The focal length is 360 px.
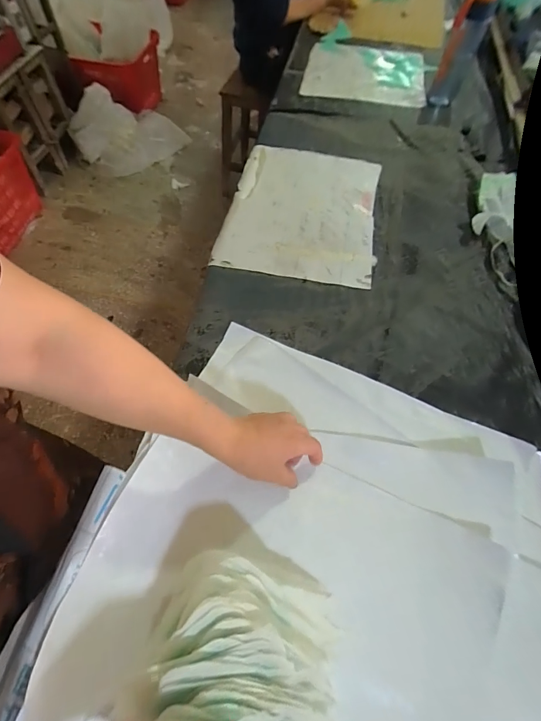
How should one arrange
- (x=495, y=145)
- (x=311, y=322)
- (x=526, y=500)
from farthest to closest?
(x=495, y=145), (x=311, y=322), (x=526, y=500)

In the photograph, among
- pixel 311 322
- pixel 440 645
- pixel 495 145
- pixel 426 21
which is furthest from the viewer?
pixel 426 21

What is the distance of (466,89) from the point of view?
0.96m

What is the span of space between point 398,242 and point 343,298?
17.8 centimetres

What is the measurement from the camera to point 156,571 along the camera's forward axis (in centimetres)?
41.2

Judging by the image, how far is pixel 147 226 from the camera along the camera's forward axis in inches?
67.74

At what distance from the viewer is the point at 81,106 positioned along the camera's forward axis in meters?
1.74

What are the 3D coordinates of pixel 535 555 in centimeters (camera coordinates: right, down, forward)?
(30.3, 22.2, 44.8)

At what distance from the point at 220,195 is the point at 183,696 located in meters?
1.80

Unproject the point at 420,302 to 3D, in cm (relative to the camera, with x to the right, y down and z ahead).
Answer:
(25.2, -10.2, 61.9)

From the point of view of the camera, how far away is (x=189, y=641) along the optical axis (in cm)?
32.9

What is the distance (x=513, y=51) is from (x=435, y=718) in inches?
55.34

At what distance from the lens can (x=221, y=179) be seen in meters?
1.70

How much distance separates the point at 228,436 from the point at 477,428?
0.36 m

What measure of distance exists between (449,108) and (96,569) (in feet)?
3.88

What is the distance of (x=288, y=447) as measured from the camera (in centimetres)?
40.9

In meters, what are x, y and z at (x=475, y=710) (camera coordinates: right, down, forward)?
(0.197, 0.337, 0.384)

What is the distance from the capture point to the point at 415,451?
491 millimetres

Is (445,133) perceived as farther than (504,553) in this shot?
Yes

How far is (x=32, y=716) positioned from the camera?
1.001 ft

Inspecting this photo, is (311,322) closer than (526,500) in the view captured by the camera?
No

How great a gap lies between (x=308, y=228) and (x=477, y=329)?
350mm

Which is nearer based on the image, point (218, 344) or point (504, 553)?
point (504, 553)
